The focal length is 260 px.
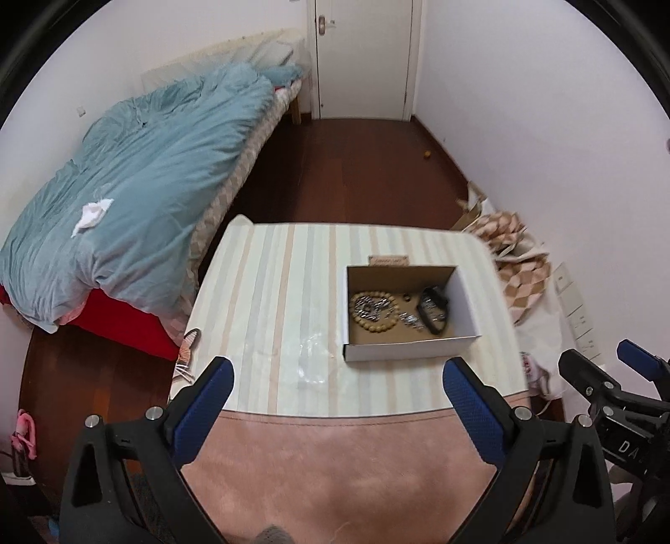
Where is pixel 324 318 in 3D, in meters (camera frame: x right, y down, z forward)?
(-0.019, 0.054, 0.400)

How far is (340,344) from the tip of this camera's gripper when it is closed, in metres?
0.250

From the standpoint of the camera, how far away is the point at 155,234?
14.75 inches

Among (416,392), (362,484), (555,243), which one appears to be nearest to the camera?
(362,484)

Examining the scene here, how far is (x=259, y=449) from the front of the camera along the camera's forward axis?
283mm

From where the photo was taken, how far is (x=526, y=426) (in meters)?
0.056

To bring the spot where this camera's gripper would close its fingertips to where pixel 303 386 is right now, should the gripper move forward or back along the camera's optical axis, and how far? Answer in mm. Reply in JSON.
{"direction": "forward", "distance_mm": 208}

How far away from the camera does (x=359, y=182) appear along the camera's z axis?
1397mm

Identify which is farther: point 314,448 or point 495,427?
point 314,448

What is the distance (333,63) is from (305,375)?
93.08 inches

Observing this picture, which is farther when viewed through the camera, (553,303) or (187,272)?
(553,303)

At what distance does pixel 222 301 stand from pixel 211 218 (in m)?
0.281

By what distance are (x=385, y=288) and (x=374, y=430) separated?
0.220m

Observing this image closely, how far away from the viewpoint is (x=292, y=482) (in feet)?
0.846

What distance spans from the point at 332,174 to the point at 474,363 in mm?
1365

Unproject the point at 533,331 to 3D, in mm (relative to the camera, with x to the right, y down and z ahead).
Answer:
(647, 157, 656)

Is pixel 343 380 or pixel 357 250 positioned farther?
pixel 357 250

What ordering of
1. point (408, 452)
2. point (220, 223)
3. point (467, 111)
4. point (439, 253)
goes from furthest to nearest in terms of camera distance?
1. point (467, 111)
2. point (220, 223)
3. point (439, 253)
4. point (408, 452)

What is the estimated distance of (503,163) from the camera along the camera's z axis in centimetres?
93.1

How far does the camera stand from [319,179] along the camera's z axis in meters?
1.414

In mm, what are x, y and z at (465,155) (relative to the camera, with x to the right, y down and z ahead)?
(783, -781, 1284)

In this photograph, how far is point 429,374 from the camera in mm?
344

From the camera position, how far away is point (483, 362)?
34.8 centimetres

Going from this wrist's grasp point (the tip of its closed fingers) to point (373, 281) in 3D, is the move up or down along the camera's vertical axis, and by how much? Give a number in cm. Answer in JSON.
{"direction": "up", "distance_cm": 3.8}

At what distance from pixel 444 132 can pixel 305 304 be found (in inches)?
69.26

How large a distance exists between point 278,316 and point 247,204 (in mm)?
1080

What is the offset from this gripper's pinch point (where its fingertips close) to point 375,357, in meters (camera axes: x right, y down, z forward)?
(0.054, 0.068, 0.213)
